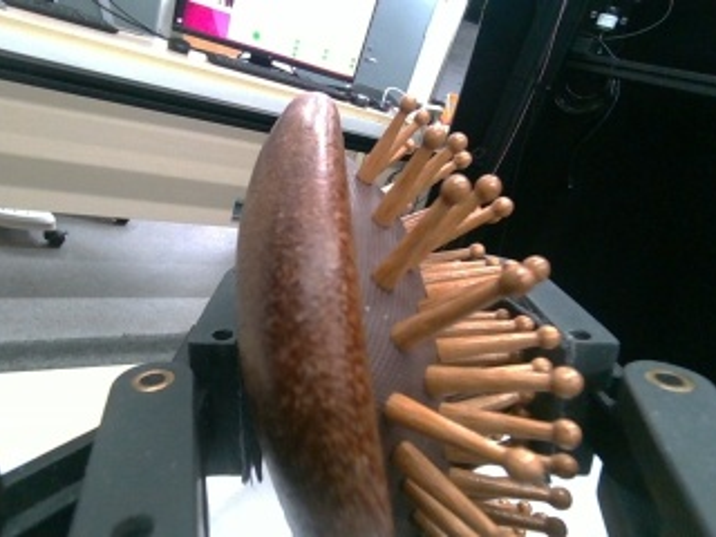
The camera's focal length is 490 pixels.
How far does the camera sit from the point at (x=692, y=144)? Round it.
44 inches, roughly.
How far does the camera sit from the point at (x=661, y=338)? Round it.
47 inches, roughly.
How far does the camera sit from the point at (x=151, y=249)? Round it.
70 inches, roughly.
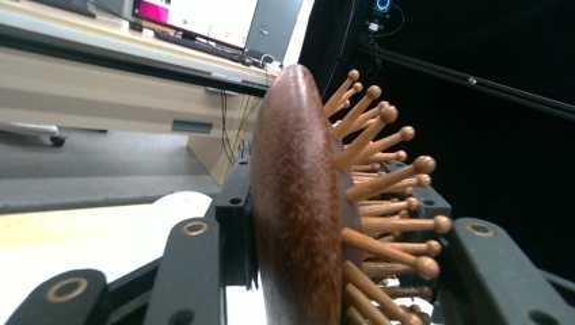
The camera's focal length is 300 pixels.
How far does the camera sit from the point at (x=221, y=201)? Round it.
3 inches, roughly.
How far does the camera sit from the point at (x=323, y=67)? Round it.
56 inches, roughly.
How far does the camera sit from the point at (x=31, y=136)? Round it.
63 inches, roughly.
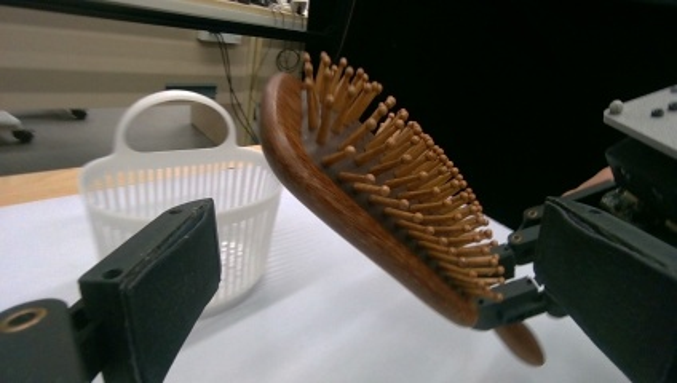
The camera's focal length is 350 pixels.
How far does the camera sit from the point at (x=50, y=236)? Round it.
11 inches, roughly.
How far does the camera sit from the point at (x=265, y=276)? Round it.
12 inches, roughly.
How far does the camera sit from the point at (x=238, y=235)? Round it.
10 inches, roughly.
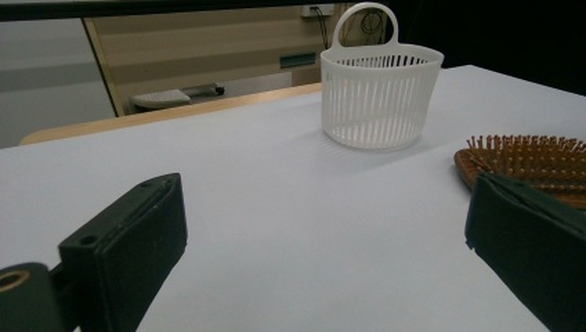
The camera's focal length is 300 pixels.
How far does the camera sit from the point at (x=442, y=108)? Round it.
18 inches, roughly.
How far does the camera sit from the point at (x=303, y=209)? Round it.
10 inches, roughly.
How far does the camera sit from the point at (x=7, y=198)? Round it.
11 inches, roughly.
